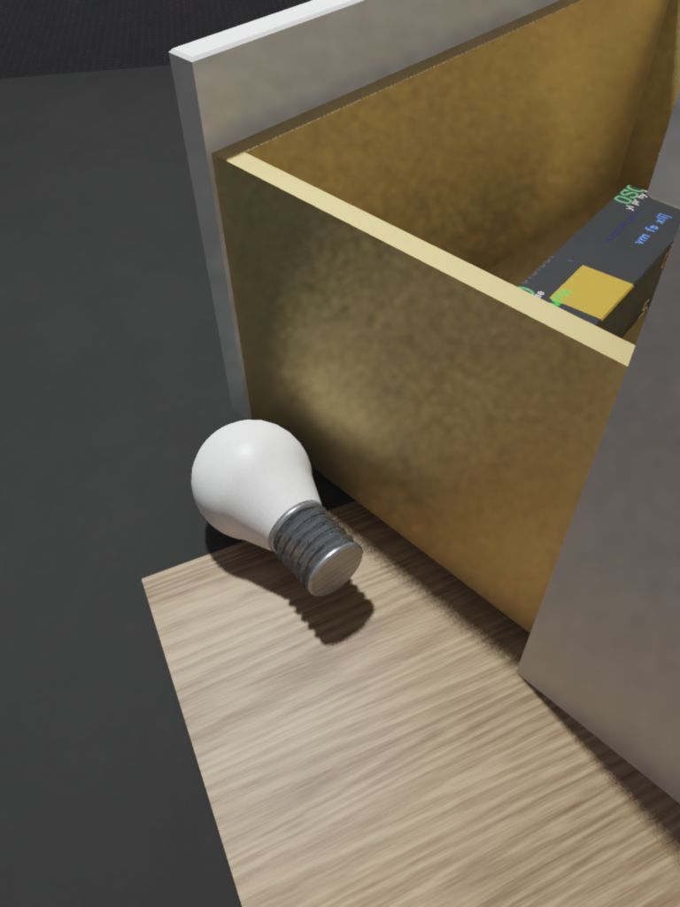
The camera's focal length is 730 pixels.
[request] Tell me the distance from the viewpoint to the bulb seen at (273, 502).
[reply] About 10.6 in
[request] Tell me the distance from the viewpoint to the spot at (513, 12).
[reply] About 12.7 in
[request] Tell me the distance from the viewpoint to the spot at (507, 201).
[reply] About 15.3 in
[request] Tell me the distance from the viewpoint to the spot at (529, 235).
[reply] About 16.9 in
